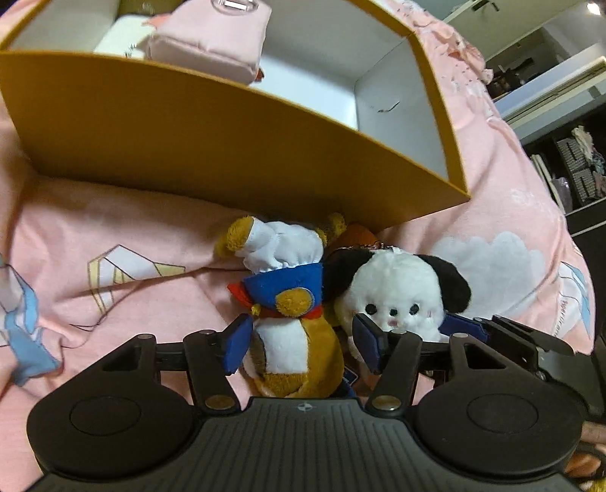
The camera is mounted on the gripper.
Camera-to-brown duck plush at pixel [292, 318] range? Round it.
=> 14cm.
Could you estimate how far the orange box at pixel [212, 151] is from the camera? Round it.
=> 13cm.
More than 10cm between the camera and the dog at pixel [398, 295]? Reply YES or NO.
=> YES.
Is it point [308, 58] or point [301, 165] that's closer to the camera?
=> Point [301, 165].
